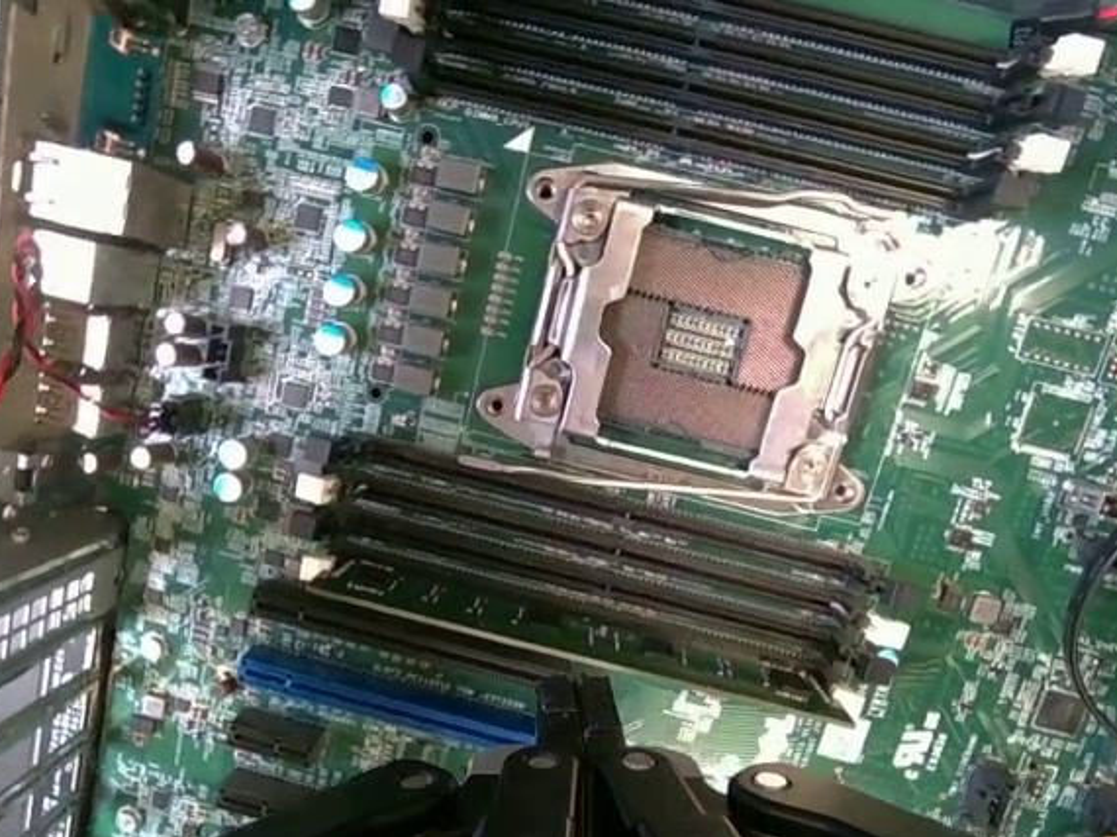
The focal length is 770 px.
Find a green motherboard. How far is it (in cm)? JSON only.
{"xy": [1000, 416], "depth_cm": 19.3}
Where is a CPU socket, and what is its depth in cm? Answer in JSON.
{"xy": [712, 314], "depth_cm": 19.4}
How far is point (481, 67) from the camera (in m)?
0.189
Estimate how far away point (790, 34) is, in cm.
18.1
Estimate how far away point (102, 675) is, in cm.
23.0
